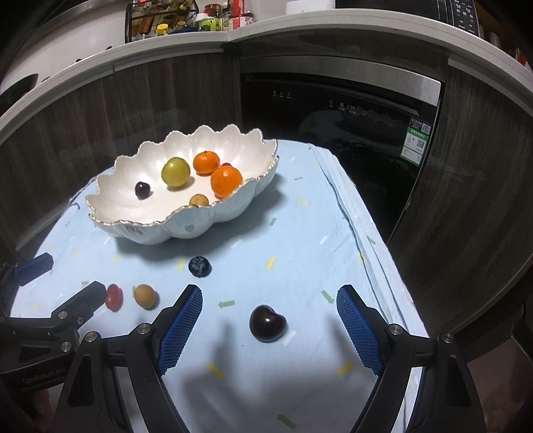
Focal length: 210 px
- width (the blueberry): 0.8 inches
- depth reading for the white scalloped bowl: 6.0 inches
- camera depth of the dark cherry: 5.5 inches
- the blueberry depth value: 7.5 inches
